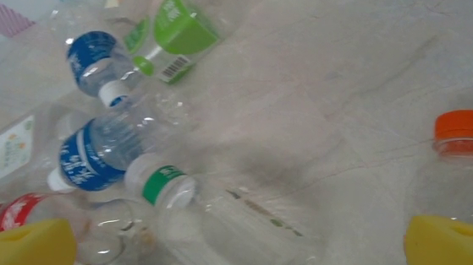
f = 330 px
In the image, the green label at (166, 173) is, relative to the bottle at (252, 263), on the left.
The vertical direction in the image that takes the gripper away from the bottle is up.
